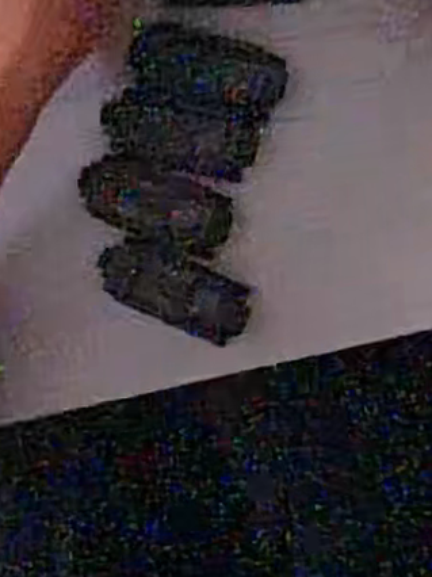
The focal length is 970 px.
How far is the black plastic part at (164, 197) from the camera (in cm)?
31.9
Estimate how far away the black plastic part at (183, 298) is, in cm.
32.0
